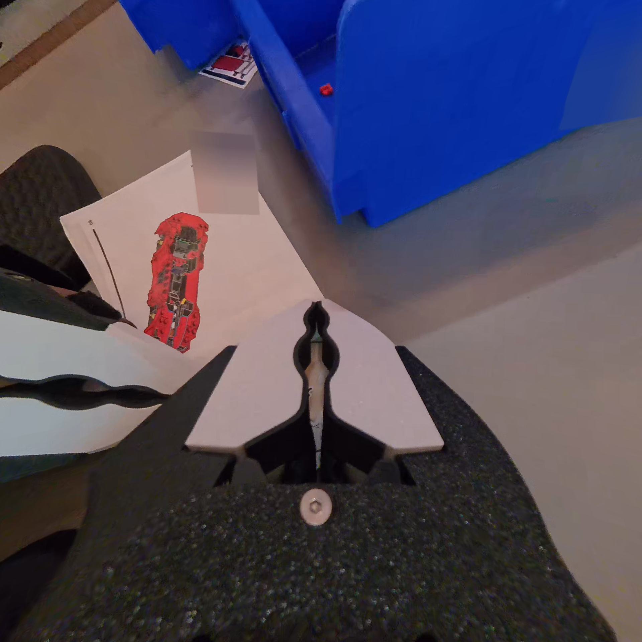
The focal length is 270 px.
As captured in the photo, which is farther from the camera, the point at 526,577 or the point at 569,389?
the point at 569,389

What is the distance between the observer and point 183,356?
0.446 ft

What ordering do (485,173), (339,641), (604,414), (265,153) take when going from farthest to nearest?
(265,153), (485,173), (604,414), (339,641)

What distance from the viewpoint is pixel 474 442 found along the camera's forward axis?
2.54 inches

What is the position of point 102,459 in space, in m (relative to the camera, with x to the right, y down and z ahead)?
(-0.130, 0.082, 0.160)

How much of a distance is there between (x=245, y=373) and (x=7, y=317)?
0.10 m

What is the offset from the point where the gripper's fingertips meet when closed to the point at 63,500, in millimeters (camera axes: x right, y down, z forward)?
(-150, 115, 15)

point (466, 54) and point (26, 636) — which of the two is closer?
point (26, 636)

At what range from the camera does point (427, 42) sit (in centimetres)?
7.4

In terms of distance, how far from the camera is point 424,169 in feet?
0.41

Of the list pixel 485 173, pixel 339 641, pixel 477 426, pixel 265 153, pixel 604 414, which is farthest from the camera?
pixel 265 153

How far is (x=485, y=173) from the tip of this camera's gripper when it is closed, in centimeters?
11.7

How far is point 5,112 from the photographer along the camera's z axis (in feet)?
1.16

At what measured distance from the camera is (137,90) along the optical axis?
0.921 feet

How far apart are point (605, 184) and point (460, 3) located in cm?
12.5

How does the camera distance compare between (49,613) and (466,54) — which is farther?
(466,54)

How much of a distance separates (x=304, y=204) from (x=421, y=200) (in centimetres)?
7.4

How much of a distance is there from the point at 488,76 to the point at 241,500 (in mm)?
143

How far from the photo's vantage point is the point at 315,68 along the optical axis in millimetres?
215

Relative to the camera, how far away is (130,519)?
5.1 centimetres

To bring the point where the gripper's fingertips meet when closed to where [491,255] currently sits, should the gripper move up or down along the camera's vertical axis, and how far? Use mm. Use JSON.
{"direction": "up", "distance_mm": 24}

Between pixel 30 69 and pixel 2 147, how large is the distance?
0.15 m

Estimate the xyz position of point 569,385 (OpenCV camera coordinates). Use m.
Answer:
(0.105, 0.027, 0.113)

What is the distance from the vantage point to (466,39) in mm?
78

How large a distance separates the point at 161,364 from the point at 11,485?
0.505ft

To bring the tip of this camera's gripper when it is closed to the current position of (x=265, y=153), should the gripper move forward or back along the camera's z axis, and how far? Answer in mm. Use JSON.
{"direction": "forward", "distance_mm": 60}

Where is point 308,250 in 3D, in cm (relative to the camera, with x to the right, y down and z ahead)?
(-0.8, -4.4, 16.8)
